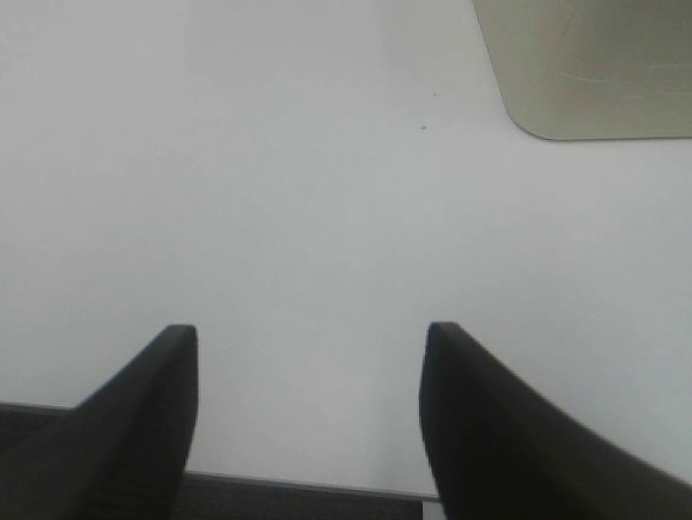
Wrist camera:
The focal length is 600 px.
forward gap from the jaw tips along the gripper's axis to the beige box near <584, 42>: 0.248 m
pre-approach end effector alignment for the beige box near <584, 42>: right by 0.161 m, up by 0.040 m
